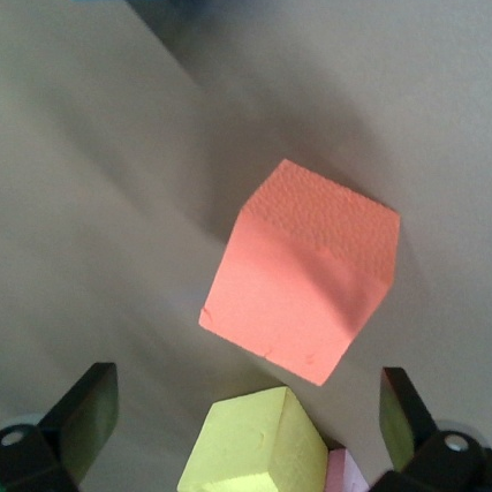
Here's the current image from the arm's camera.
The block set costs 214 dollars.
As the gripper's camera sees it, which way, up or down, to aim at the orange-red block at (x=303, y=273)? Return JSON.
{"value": "up"}
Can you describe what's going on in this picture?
A few colourful blocks sit on a plain grey surface, seen from a camera looking down past two dark gripper fingers. The blocks cast soft shadows, and some are only partly in view.
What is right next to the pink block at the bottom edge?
The yellow block
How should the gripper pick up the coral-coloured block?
Line the fingers up with two opposite sides and squeeze gently.
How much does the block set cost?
214 dollars
